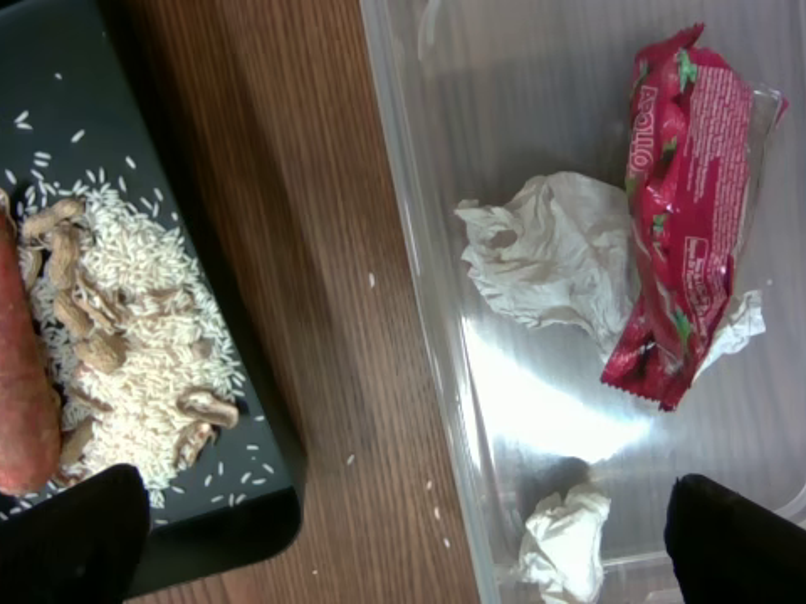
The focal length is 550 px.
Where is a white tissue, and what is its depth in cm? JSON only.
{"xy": [560, 567], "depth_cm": 24.0}
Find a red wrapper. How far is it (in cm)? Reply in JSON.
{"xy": [704, 118], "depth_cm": 19.3}
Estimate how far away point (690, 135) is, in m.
0.193
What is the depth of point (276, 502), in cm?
26.8
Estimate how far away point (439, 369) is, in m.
0.258
